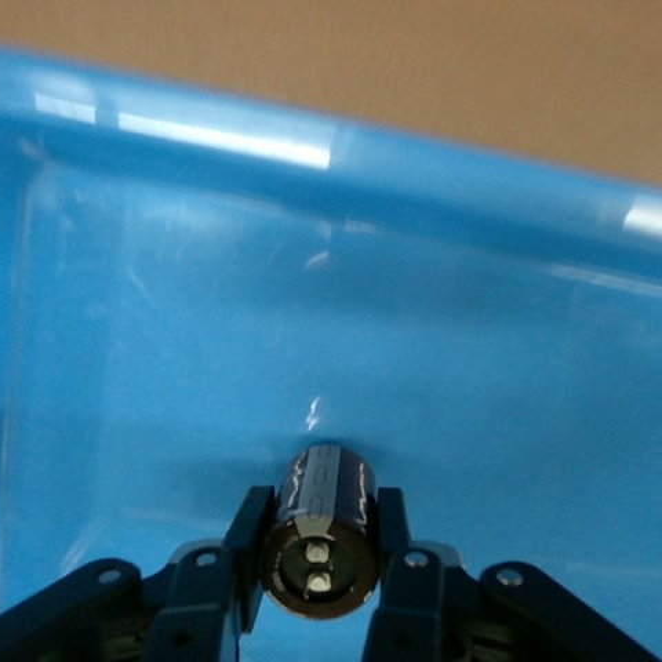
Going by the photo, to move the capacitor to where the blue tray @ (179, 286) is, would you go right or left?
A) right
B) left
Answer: B
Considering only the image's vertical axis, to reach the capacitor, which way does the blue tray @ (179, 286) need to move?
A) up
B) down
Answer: B
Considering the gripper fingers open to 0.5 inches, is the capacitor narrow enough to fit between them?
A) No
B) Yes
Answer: A
